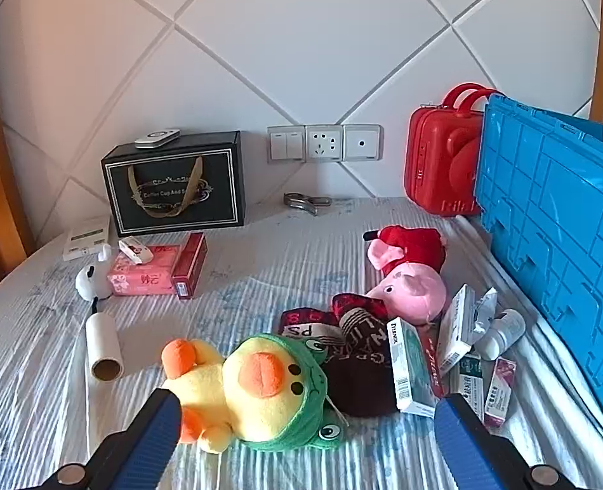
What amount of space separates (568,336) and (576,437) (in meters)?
0.155

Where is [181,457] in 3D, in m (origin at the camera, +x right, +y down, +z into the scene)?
(-0.129, 0.222, 0.356)

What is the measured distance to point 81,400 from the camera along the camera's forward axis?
1.340 feet

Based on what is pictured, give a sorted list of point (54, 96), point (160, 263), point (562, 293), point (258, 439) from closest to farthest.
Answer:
point (258, 439)
point (562, 293)
point (160, 263)
point (54, 96)

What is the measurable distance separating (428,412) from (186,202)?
0.583 m

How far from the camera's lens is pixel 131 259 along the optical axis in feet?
1.972

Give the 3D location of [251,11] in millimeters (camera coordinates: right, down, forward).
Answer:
(-100, -480, 692)

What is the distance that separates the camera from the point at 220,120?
0.799 metres

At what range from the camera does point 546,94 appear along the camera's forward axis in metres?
0.819

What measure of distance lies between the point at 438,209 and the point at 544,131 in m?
0.372

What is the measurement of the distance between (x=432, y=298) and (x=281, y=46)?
0.582 metres

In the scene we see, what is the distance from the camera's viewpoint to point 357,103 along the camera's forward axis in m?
0.813

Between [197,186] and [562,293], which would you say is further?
[197,186]

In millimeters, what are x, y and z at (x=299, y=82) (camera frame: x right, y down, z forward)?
(-4, -347, 780)

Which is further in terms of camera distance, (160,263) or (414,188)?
(414,188)

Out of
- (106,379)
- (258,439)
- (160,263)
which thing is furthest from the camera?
(160,263)

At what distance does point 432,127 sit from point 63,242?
32.95 inches

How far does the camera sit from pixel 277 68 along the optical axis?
760 millimetres

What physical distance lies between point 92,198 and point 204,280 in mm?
429

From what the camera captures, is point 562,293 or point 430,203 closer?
point 562,293

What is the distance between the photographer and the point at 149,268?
587mm

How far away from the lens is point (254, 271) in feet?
2.151

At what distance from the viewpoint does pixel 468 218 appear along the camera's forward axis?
0.819 metres
